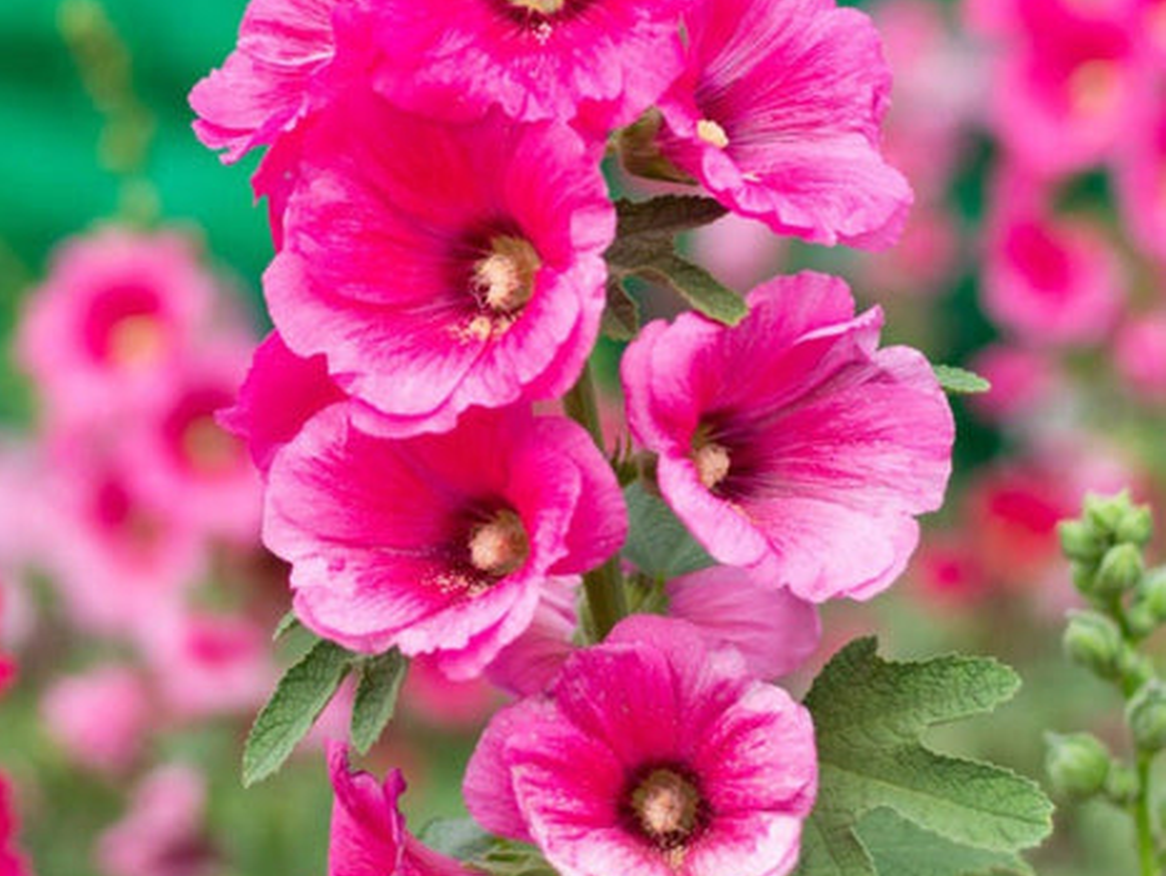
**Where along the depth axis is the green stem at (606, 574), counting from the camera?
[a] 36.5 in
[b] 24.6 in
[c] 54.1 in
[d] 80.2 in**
a

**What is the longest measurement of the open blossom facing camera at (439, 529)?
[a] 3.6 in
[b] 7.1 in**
a

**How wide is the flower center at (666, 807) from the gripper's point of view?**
0.7 in.

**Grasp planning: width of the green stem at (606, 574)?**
0.4 in.

